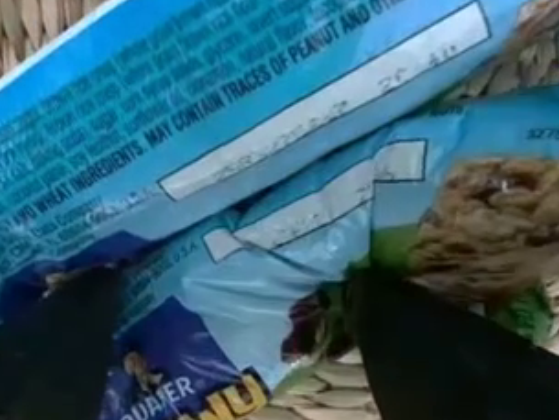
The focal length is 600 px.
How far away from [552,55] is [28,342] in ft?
0.289

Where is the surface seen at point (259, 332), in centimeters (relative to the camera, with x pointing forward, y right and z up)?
(9.6, -0.4, -1.9)

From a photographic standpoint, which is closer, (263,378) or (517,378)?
(517,378)

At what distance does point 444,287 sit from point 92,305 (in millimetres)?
54

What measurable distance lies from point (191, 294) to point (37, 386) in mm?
34

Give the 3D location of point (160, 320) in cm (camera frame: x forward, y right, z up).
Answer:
(9.4, -1.9, -1.8)

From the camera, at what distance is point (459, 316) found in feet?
0.300

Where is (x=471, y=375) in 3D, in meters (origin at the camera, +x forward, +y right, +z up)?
(0.077, 0.022, -0.020)

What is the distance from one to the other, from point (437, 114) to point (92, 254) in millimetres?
53

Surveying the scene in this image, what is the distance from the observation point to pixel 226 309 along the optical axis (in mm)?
94

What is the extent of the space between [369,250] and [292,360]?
2.2 centimetres

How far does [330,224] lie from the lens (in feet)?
0.296

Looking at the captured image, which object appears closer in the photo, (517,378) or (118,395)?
(517,378)

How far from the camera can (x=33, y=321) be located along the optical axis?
0.078m

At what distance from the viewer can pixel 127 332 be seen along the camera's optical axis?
0.309 feet

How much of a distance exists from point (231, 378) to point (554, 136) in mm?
58

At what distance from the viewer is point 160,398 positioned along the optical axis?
0.096 meters

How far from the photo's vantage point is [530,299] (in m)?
0.102

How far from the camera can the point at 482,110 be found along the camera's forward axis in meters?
0.087

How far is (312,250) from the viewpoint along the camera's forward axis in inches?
3.62
